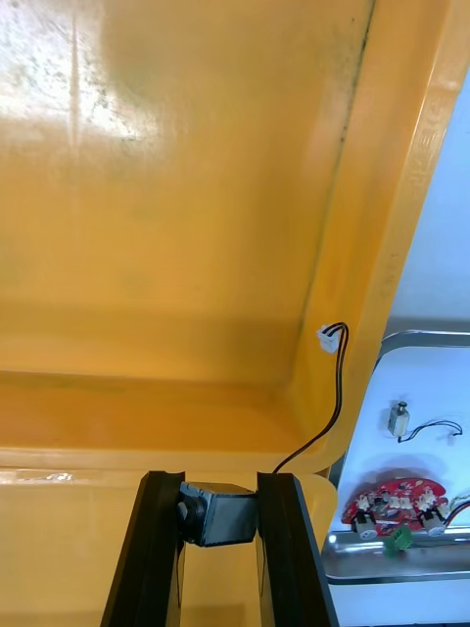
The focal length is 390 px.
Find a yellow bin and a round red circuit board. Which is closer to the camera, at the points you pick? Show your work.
Yellow bin: at (173, 233), depth ≈ 23.6 cm
Round red circuit board: at (389, 506), depth ≈ 33.4 cm
Comparison: 23.6 < 33.4
Closer to the camera: yellow bin
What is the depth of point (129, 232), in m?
0.233
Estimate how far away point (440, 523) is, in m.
0.336
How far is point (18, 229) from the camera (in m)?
0.226
